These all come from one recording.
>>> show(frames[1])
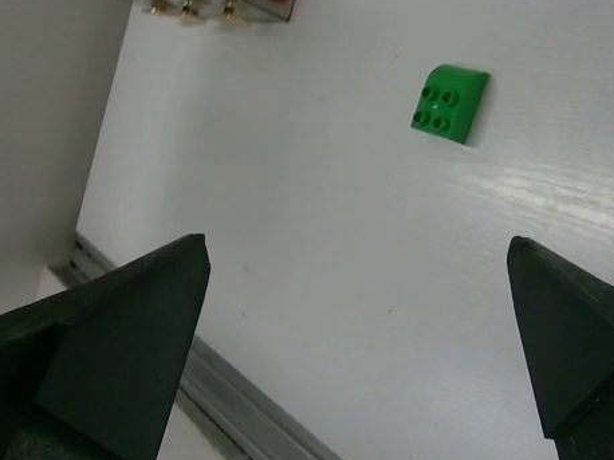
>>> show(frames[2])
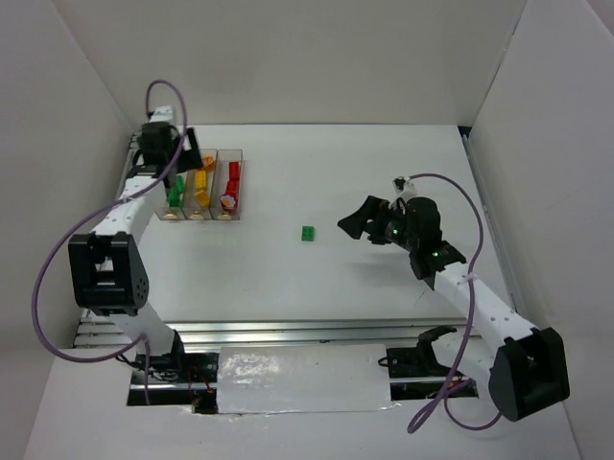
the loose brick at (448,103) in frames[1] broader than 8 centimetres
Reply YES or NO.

NO

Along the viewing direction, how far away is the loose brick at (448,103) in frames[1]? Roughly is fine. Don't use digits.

thirty-two centimetres

